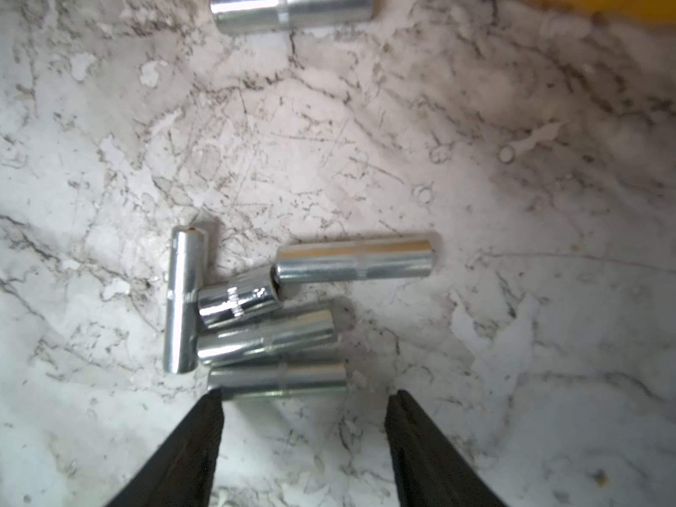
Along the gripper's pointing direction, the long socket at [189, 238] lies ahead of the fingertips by 2.2 cm.
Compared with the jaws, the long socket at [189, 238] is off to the left.
